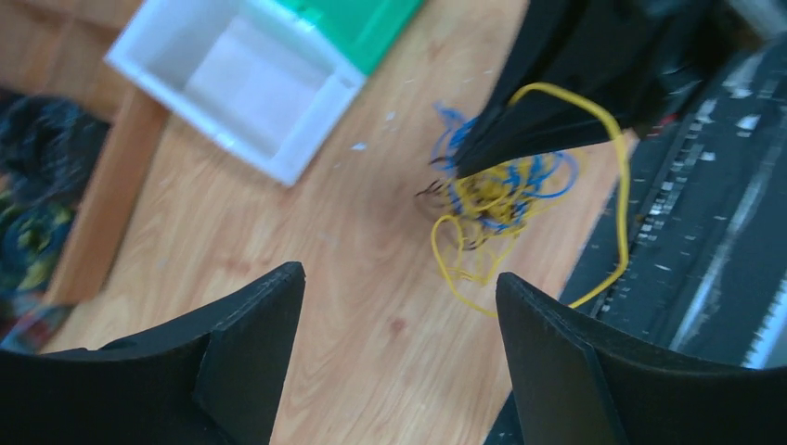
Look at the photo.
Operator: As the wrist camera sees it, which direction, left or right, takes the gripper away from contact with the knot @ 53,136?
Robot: right
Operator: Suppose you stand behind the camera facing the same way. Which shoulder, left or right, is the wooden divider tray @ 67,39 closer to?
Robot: left
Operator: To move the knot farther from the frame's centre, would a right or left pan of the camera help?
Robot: right
